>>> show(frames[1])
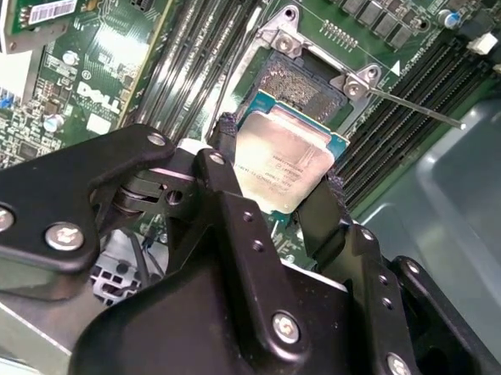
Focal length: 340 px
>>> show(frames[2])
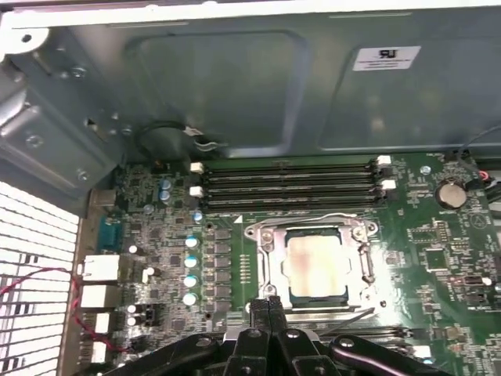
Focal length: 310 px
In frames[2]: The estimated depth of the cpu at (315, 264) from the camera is 22.5cm.
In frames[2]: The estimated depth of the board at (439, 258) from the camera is 23.2cm.
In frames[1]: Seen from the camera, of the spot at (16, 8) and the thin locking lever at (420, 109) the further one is the thin locking lever at (420, 109).
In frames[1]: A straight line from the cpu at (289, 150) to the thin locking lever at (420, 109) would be 9.7cm long.
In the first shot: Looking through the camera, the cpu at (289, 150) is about 14.1cm away.
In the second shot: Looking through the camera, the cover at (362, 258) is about 22.8cm away.
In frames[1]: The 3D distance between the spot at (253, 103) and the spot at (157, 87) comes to 8.2cm.
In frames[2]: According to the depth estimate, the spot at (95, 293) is 20.4cm from the camera.
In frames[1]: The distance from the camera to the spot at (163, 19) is 14.6cm.
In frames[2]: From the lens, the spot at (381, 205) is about 24.3cm away.
